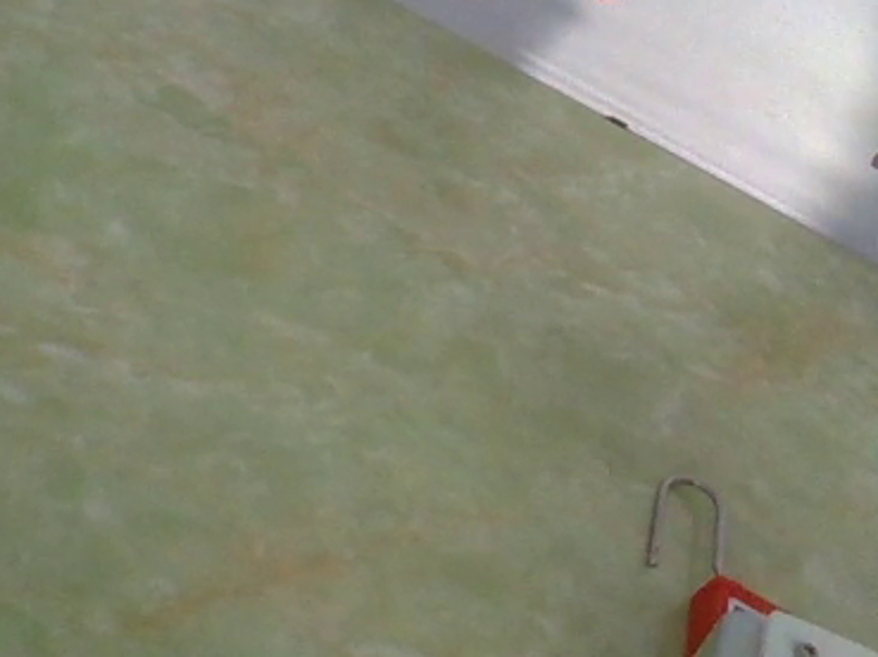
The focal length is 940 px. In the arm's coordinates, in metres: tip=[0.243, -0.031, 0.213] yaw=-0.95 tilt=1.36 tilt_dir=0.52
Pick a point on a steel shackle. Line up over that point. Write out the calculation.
Steel shackle: pixel (684, 517)
Going straight down, the gripper lands: below the image
Gap right in the image ≈ 0.206 m
Gap up in the image ≈ 0.195 m
Image right, in the arm's axes = (cos(yaw), sin(yaw)) = (cos(-0.95), sin(-0.95)) = (0.582, -0.813)
Image up, in the arm's axes = (-sin(yaw), cos(yaw)) = (0.813, 0.582)
Move = gap right × image right + gap up × image up = 0.206 × (0.582, -0.813) + 0.195 × (0.813, 0.582) = (0.278, -0.054) m
New position = tip + move = (0.243, -0.031) + (0.278, -0.054) = (0.521, -0.085) m
Distance to move = √(0.278² + (-0.054)²) = 0.283 m
Lined up to begin with (within 0.02 m)? 0.283 ≥ 0.02, so no
